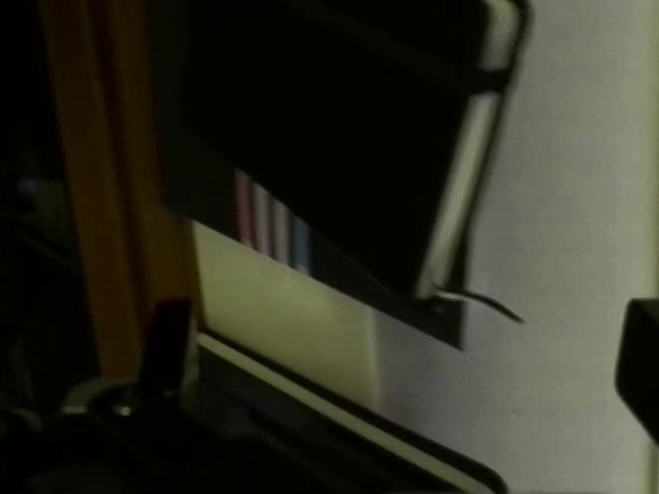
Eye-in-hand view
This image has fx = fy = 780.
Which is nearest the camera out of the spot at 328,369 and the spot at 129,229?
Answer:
The closer one is the spot at 328,369.
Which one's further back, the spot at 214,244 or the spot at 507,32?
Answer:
The spot at 214,244 is the farther one.
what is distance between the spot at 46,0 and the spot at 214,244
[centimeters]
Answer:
About 15.5 cm, straight-line.
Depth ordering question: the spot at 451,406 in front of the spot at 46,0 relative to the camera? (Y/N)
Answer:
Y
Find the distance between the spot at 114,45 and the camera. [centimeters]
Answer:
I'd say 38.6 cm.
